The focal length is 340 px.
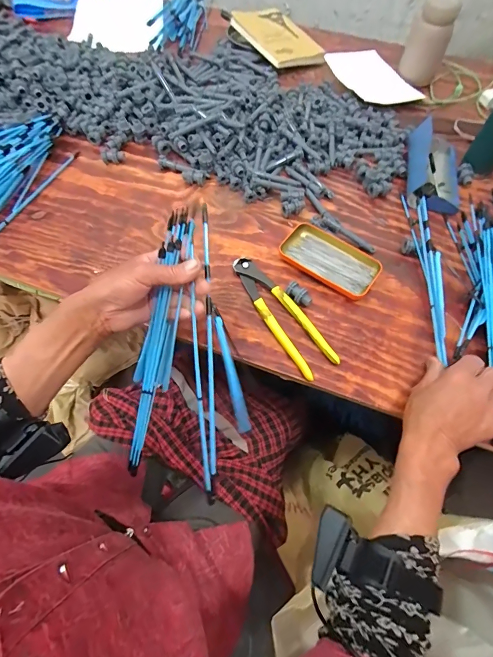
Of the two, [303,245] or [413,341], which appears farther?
[303,245]

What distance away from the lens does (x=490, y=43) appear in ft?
5.22

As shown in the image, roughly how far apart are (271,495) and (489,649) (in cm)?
32.7

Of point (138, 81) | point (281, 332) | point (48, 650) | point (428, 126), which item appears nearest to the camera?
point (48, 650)

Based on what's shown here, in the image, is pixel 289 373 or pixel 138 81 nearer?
pixel 289 373

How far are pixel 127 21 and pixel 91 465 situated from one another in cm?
124.4

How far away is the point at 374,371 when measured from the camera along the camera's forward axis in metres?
0.45

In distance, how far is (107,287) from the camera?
344 millimetres

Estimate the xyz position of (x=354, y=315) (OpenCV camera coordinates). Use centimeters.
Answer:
(15.4, -1.8, 48.8)

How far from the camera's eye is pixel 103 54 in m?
0.74

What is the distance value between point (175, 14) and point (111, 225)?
686mm

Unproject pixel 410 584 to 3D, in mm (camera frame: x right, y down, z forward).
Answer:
(140, 219, 292)

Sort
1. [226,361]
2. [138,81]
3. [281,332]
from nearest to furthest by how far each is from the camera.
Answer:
[226,361] → [281,332] → [138,81]

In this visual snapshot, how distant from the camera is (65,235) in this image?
0.55 metres

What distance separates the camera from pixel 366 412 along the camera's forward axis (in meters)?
0.94

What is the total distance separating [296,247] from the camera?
1.754 ft

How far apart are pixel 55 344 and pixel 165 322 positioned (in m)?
0.12

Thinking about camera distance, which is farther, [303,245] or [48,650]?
[303,245]

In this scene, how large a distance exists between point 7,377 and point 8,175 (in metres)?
0.42

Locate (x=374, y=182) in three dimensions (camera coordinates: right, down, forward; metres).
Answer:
(0.223, -0.254, 0.593)

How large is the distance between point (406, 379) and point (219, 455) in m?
0.32

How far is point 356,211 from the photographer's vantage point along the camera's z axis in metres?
0.59

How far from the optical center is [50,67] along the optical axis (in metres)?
0.70
